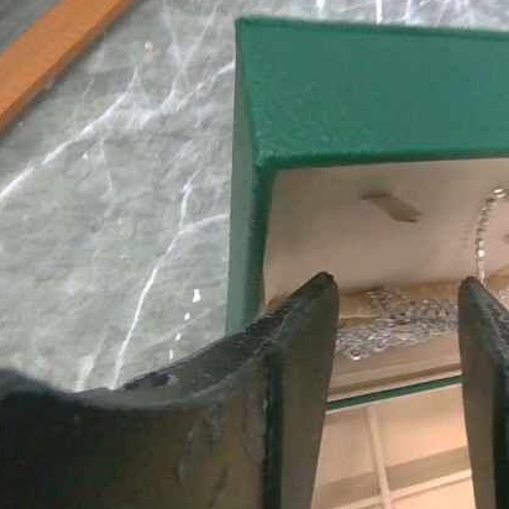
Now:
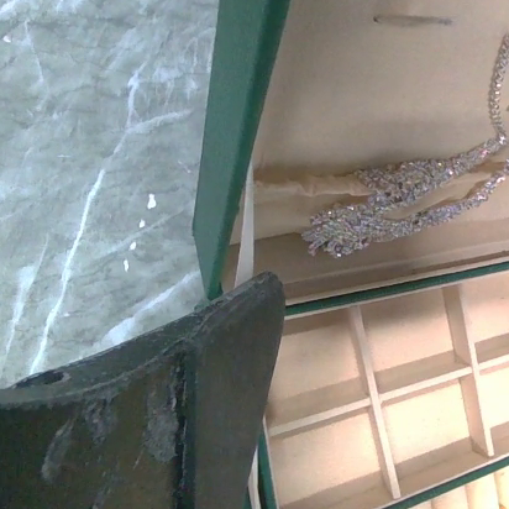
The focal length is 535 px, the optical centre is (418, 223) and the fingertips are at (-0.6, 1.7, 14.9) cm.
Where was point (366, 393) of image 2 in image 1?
[378, 488]
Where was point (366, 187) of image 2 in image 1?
[374, 309]
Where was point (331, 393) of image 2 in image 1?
[349, 485]
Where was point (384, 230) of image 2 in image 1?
[397, 339]
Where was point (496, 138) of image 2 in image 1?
[498, 261]
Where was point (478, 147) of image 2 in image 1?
[476, 270]
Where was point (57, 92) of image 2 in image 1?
[122, 199]
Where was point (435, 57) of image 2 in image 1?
[421, 215]
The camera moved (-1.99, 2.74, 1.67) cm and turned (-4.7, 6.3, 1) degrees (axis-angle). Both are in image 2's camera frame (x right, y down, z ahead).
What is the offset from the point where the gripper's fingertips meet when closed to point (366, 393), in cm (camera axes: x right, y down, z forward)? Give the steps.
Same point in image 1: (378, 488)
Lens distortion: small
Without the rotation = (378, 488) rotated by (4.7, -6.3, -1) degrees = (325, 440)
Parallax in y = 440 − 393 = 47 px
Pixels from centre = 440 − 223 = 217 px
Depth = (focal length × move down − pixels from centre × move ahead) ÷ parallax = (535 × 2.74 − 217 × 1.67) ÷ 47 = (1465.9 − 362.39) ÷ 47 = 1103.51 ÷ 47 = 23.5 cm
Right of the camera = (x − centre x) × depth ÷ focal length = (366 − 418) × 23.5 ÷ 535 = -2.3 cm
Down from the camera = (y − centre y) × depth ÷ focal length = (393 − 223) × 23.5 ÷ 535 = 7.5 cm
Offset = (right, down, depth) − fingertips = (-2.3, 7.5, 23.5) − (-0.6, 1.7, 14.9) = (-1.7, 5.8, 8.6) cm
Between the fingers? no
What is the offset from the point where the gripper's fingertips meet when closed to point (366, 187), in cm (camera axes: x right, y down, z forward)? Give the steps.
Same point in image 1: (374, 309)
Lens distortion: small
Without the rotation = (374, 309) rotated by (4.7, -6.3, -1) degrees = (316, 267)
Parallax in y = 267 − 187 = 80 px
Pixels from centre = 267 − 223 = 44 px
Depth = (focal length × move down − pixels from centre × move ahead) ÷ parallax = (535 × 2.74 − 44 × 1.67) ÷ 80 = (1465.9 − 73.48) ÷ 80 = 1392.42 ÷ 80 = 17.4 cm
Right of the camera = (x − centre x) × depth ÷ focal length = (366 − 418) × 17.4 ÷ 535 = -1.7 cm
Down from the camera = (y − centre y) × depth ÷ focal length = (187 − 223) × 17.4 ÷ 535 = -1.2 cm
Offset = (right, down, depth) − fingertips = (-1.7, -1.2, 17.4) − (-0.6, 1.7, 14.9) = (-1.1, -2.9, 2.5) cm
Between the fingers? no
